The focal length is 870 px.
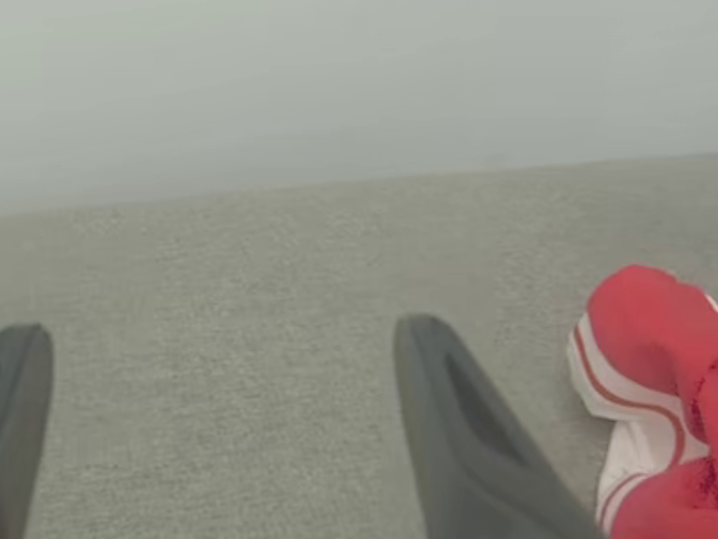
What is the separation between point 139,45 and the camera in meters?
0.58

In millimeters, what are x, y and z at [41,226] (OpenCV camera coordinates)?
(-163, -22, 429)

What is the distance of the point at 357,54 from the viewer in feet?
2.07

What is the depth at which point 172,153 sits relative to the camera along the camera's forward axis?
628 millimetres

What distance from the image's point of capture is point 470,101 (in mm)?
686

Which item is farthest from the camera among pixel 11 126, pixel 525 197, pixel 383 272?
pixel 11 126

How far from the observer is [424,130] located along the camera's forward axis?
68.5cm

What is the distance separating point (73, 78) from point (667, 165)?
384 millimetres

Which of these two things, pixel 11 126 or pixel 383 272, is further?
pixel 11 126

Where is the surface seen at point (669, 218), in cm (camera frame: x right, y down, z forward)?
(16.1, -2.6, 47.6)

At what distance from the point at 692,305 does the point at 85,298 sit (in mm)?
240

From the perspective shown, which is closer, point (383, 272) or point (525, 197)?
point (383, 272)

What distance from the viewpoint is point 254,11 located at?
23.19 inches

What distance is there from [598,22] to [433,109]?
14.0 centimetres

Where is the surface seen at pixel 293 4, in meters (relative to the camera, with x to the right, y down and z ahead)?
(-0.047, -0.182, 0.595)

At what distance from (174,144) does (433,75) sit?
0.656ft

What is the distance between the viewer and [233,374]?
1.098 ft

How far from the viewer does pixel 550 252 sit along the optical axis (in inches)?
17.10

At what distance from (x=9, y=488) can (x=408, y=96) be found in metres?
0.61

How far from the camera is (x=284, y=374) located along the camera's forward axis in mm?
337

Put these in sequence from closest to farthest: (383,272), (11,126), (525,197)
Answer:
(383,272) → (525,197) → (11,126)

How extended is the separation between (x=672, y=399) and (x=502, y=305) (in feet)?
0.35
